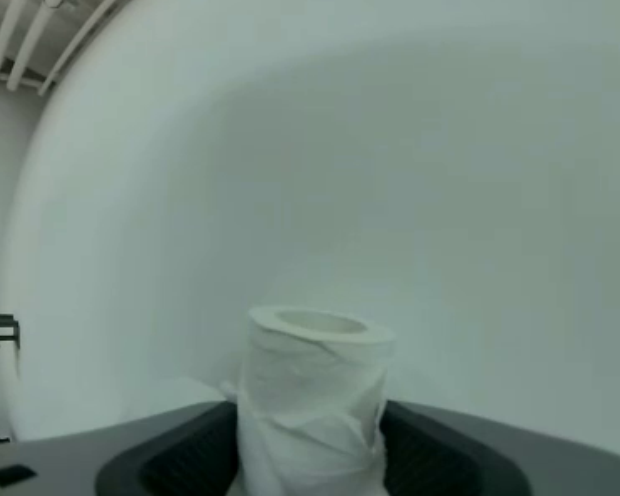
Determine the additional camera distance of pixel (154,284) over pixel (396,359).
9.1 cm.

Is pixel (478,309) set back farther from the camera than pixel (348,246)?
No.

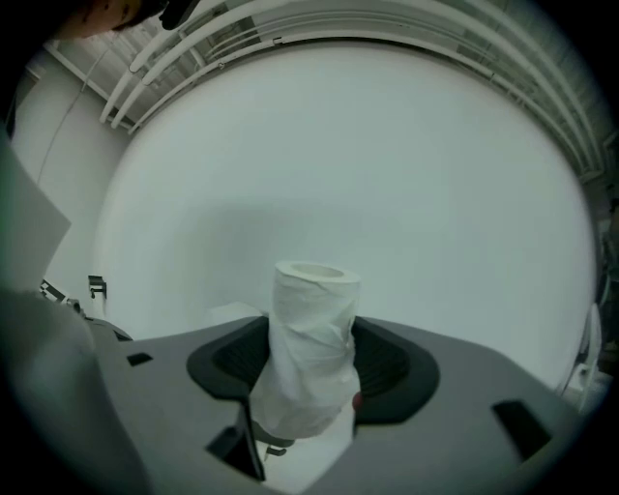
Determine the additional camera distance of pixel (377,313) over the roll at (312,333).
10.4 cm.

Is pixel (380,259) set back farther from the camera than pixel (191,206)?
No.

